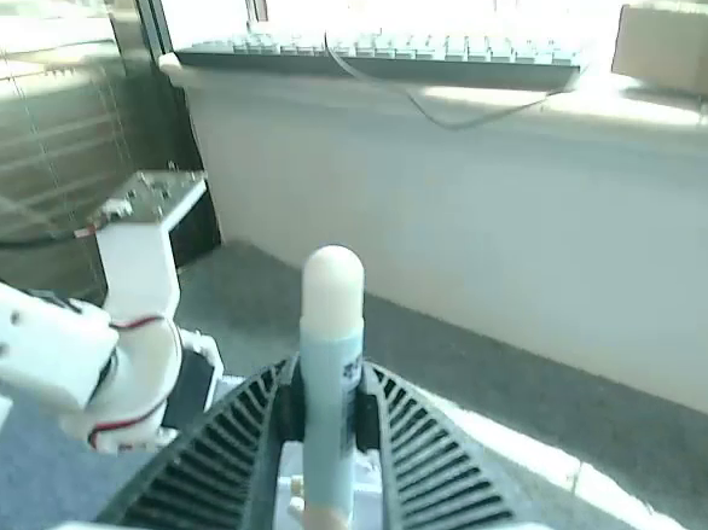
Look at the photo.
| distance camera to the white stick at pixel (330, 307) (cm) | 11.1 |
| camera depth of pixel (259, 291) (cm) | 73.3 |
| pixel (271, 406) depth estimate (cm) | 10.8 |
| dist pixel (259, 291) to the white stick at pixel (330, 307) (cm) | 63.5 |
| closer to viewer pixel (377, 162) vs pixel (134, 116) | pixel (377, 162) |
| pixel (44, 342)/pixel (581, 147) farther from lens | pixel (581, 147) |
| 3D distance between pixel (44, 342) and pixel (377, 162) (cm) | 45.1 |
